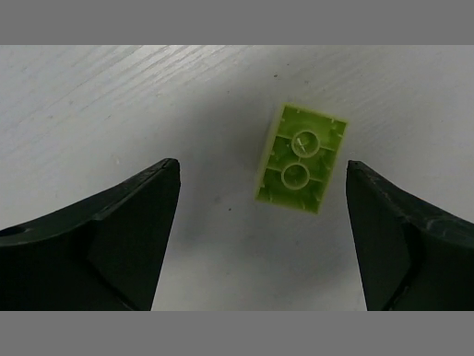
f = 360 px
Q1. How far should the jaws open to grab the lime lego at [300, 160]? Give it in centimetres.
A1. That'd be about 3.2 centimeters.

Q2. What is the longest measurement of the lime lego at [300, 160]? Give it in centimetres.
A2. Probably 4.6 centimeters.

